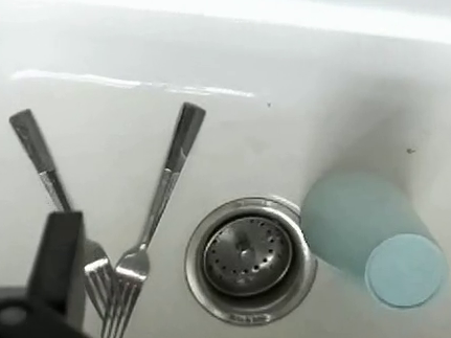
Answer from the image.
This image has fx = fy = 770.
[request] Should the fork near <131, 268> go left or right if it is to be horizontally centred in this photo?
[reply] right
[request] To reach the fork near <131, 268>, does the steel sink strainer near <248, 254> need to go left or right, judging by the image?
[reply] left
[request] Is the width of the steel sink strainer near <248, 254> shorter than 20 cm?
[reply] yes
